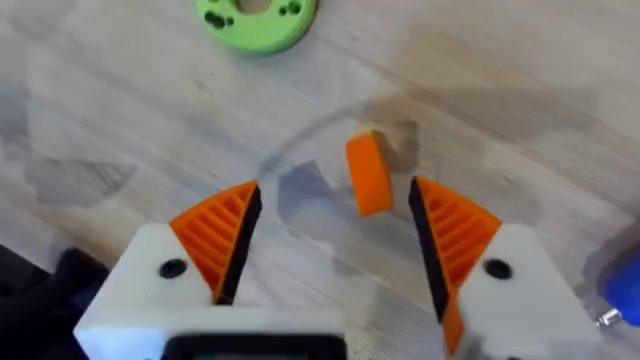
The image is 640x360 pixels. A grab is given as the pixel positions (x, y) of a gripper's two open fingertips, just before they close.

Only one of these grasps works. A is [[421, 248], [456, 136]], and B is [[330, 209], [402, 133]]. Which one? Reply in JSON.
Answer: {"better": "B", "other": "misses"}

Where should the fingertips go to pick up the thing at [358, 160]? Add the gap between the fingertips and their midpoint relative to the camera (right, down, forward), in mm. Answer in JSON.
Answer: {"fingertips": [[335, 180], [401, 158]], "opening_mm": 43, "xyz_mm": [27, -3, 229]}

